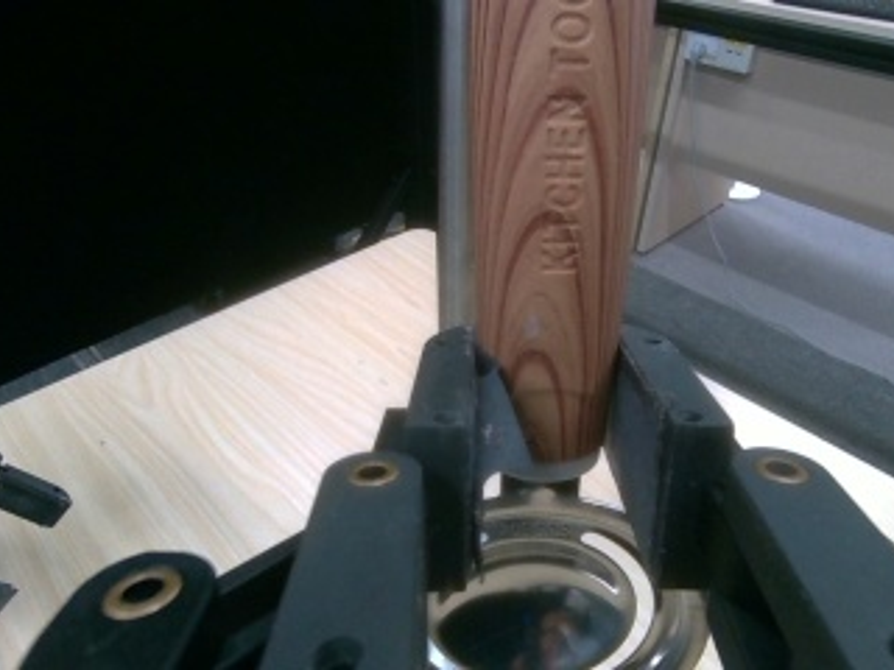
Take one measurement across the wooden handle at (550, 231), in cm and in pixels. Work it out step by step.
Real size: about 2.2 cm
Endpoints: (473, 231), (629, 231)
Size in the image = 629 - 473 = 156 px
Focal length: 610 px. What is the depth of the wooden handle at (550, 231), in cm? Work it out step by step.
Distance from the camera = focal length * real size / size in the image = 610 * 2.2 / 156 = 8.6 cm
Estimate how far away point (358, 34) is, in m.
1.343
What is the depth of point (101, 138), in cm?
99.5
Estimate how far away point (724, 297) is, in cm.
209.7
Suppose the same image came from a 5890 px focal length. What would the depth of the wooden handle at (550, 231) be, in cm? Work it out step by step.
Distance from the camera = focal length * real size / size in the image = 5890 * 2.2 / 156 = 83.1 cm
